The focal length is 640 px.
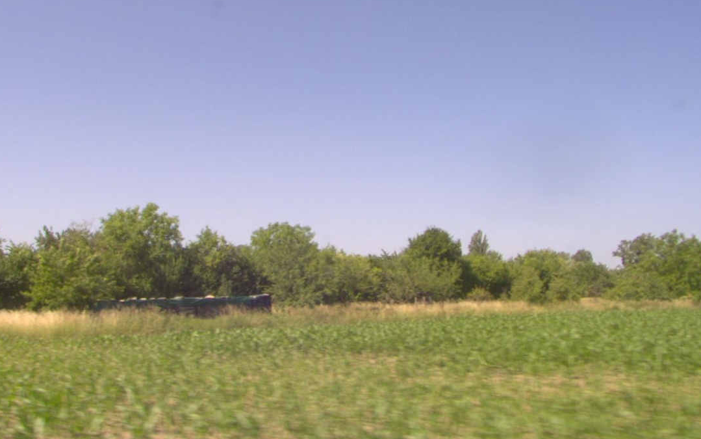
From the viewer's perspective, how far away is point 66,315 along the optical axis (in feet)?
95.7

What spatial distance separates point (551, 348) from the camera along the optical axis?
66.0 feet

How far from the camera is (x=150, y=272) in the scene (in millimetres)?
51486

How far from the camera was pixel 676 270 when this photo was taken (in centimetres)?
8156

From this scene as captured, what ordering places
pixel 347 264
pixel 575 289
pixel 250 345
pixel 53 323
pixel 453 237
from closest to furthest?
pixel 250 345, pixel 53 323, pixel 347 264, pixel 575 289, pixel 453 237

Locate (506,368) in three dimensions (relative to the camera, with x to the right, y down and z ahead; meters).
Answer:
(4.20, 3.92, 17.74)

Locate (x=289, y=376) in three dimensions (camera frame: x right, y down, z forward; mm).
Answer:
(-1375, 3361, 13990)

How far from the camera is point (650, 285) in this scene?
76578 mm

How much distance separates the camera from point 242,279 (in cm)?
5792

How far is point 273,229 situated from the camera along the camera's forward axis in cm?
6382

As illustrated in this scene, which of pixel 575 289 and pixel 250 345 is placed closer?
pixel 250 345

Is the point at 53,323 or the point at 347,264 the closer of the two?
the point at 53,323

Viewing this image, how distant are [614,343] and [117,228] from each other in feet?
132

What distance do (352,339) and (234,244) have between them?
3748cm

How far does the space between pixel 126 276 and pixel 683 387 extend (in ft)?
146

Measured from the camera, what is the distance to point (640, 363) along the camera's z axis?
56.6 ft

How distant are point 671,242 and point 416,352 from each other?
71.7m

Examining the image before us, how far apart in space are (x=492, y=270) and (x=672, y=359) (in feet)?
213

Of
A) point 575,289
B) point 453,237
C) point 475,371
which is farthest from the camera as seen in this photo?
point 453,237

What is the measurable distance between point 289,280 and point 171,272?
53.6ft

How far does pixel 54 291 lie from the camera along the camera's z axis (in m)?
29.6

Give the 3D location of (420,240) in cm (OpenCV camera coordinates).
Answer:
(804, 246, 7701)
